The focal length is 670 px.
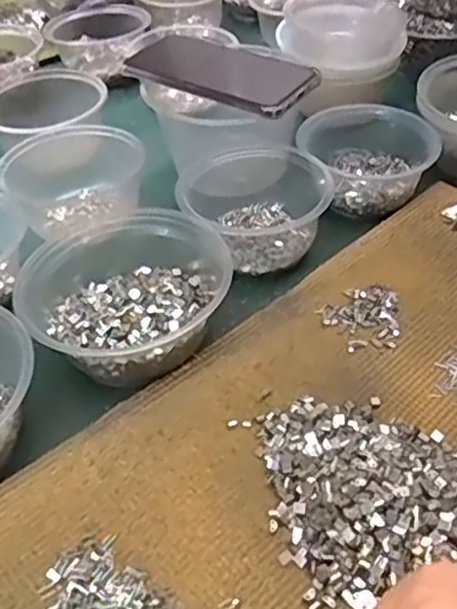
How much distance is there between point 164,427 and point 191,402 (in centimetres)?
2.3

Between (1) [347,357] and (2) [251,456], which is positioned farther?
(1) [347,357]

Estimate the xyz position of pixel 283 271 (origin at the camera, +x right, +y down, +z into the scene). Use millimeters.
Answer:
(42, -26, 515)

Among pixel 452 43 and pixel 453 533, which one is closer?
pixel 453 533

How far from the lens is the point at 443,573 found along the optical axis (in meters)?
0.261

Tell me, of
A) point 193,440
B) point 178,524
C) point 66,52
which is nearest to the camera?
point 178,524

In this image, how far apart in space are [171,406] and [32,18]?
0.626 m

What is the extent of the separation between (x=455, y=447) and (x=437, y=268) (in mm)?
157

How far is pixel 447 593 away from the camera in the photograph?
0.828ft

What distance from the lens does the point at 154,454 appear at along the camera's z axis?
0.397 m

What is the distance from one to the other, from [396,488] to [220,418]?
4.55 inches

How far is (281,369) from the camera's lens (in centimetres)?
43.5

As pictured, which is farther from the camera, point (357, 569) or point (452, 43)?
point (452, 43)

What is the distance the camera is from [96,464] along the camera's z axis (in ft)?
1.296

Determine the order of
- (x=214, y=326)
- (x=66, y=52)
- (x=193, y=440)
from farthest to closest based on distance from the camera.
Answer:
1. (x=66, y=52)
2. (x=214, y=326)
3. (x=193, y=440)

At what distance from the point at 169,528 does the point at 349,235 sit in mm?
291

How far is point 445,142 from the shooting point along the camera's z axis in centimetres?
54.7

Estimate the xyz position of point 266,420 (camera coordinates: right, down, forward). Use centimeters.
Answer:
(2.3, 6.9, 40.4)

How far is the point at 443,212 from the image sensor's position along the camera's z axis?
530mm

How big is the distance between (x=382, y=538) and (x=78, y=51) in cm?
62.8

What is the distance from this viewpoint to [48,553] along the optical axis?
359mm

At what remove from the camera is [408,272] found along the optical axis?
0.486 metres

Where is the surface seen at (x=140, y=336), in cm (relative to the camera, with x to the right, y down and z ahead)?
(-5.4, 1.9, 42.1)
